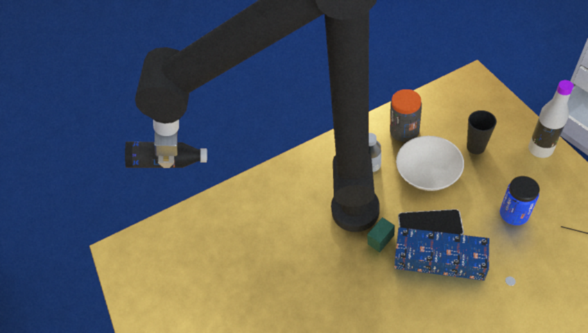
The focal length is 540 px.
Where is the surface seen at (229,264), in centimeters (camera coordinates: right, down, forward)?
(-15.6, 23.6, 130.1)

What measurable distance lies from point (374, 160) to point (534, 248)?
41.4cm

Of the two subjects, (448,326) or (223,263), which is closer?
(448,326)

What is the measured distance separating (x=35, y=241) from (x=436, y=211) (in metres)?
1.794

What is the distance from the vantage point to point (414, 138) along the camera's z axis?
1.431 m

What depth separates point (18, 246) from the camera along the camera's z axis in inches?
91.51

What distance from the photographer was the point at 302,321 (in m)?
1.197

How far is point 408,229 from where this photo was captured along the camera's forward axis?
122.1 centimetres

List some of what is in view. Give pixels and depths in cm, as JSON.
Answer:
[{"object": "bottle", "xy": [551, 122], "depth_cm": 125.0}, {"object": "phone", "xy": [433, 220], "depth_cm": 128.8}, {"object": "bowl", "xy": [430, 163], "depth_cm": 138.7}, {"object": "box", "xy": [442, 253], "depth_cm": 117.8}]

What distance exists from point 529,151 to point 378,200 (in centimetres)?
41.4

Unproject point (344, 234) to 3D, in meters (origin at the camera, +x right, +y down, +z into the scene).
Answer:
(0.123, 0.163, 1.307)

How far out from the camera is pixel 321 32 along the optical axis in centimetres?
285.1

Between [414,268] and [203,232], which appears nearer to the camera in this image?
[414,268]

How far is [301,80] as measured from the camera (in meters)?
2.672

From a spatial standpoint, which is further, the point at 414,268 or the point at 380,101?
the point at 380,101

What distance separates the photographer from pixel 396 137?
4.689 feet

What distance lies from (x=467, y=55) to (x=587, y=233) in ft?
5.150

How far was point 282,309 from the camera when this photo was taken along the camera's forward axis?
1219 mm
